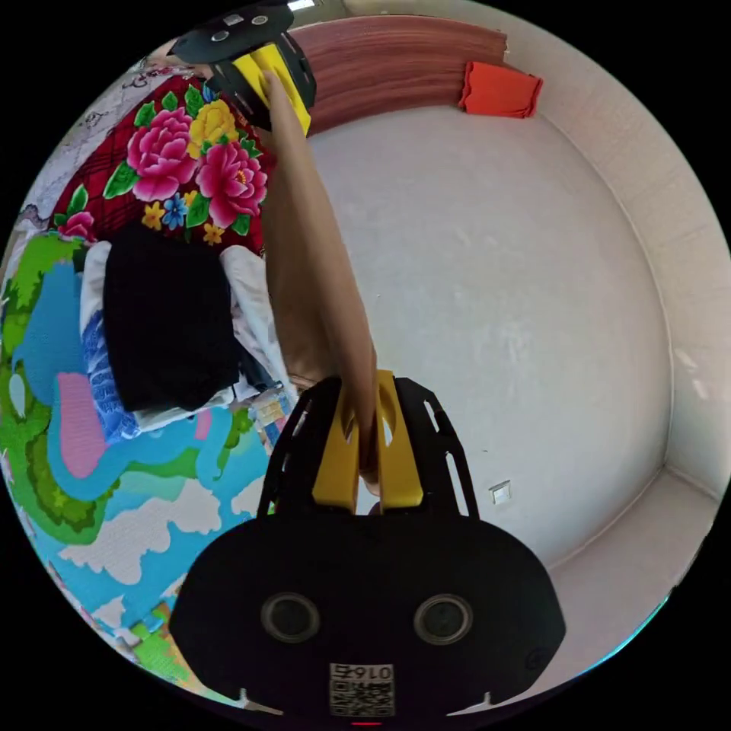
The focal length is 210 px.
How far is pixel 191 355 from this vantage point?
36.9 cm

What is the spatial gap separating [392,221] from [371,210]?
0.139 metres

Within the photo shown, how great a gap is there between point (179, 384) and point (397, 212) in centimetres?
124.4

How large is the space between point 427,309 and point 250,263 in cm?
82.4

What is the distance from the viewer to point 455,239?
3.172ft

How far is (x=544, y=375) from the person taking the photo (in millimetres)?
961

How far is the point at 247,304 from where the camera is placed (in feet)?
1.932

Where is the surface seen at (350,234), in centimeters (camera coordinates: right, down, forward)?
(-9.3, -75.8, 104.3)

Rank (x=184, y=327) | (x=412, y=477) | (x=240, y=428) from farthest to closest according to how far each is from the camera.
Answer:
(x=240, y=428) > (x=184, y=327) > (x=412, y=477)

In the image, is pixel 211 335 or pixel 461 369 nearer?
pixel 211 335

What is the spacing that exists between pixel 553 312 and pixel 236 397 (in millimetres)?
1575

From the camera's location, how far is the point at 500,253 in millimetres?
938

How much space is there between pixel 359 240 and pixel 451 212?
550mm

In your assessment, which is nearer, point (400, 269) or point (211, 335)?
point (211, 335)

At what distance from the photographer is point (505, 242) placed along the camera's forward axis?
92.5cm

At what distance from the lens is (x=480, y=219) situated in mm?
931

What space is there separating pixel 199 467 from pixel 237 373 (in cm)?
29.8

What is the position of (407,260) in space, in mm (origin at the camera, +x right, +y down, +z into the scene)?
(211, -584, 1018)

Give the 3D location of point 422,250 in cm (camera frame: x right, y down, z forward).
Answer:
(28.8, -63.6, 100.1)

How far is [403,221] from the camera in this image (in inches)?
39.12

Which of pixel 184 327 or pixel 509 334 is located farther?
pixel 509 334

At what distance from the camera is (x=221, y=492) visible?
48.5 centimetres

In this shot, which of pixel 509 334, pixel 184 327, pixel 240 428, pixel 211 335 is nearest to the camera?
pixel 184 327
